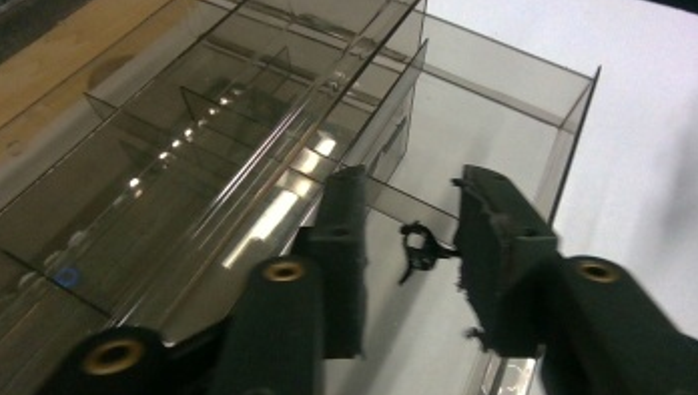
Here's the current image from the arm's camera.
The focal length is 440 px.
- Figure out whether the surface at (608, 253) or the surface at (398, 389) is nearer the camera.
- The surface at (398, 389), I think.
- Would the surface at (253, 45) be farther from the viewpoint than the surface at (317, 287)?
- yes
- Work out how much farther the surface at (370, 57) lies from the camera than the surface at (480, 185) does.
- Just about 53 mm.
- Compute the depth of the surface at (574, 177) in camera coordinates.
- Somewhere near 245 mm.
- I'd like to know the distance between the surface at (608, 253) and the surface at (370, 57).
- About 166 mm.
